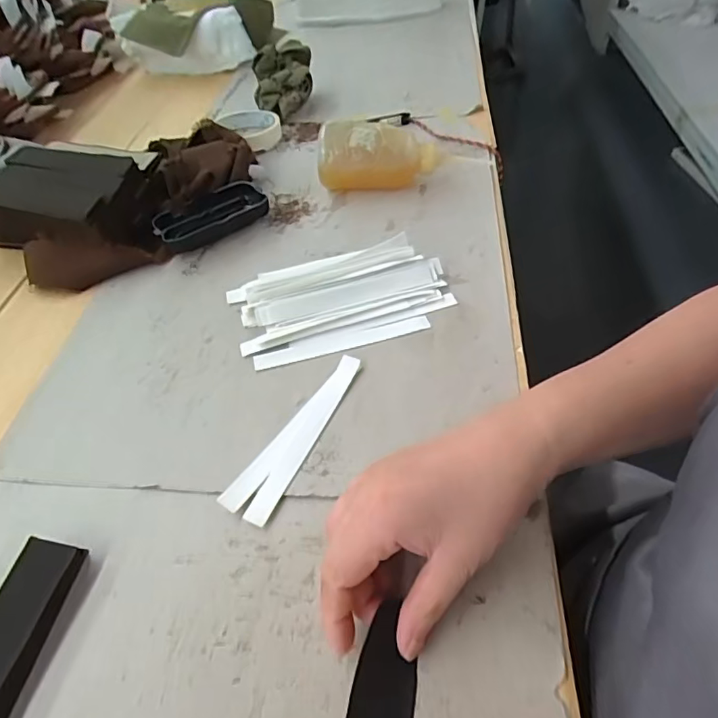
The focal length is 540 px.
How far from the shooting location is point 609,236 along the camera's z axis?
1935 millimetres

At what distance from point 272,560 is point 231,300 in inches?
9.27

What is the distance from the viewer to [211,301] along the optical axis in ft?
1.541

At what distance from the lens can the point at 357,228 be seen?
52.8 cm

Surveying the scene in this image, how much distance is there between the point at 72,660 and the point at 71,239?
35.7 centimetres

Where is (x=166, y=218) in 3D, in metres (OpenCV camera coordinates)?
(-0.188, -0.138, 0.527)

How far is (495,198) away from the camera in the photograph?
52.1 cm

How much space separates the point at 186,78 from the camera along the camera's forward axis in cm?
84.7

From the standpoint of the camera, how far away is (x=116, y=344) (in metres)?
0.442

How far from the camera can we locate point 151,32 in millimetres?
780

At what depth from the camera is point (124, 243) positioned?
50.6 centimetres

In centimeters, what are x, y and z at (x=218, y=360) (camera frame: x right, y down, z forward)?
(-11.1, 0.1, 42.5)

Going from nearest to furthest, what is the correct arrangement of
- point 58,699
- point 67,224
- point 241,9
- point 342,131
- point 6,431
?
point 58,699
point 6,431
point 67,224
point 342,131
point 241,9

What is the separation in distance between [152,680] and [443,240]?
398mm

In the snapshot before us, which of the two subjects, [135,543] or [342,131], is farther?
[342,131]

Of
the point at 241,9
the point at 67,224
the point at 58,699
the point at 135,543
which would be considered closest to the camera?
the point at 58,699

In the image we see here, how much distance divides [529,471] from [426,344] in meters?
0.172

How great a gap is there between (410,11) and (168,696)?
1.042 meters

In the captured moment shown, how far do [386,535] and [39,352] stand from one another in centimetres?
34.9

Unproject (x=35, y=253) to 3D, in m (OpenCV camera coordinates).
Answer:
(-0.298, -0.097, 0.496)

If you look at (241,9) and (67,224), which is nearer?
(67,224)

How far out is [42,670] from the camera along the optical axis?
282 mm

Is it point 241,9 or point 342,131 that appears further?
point 241,9
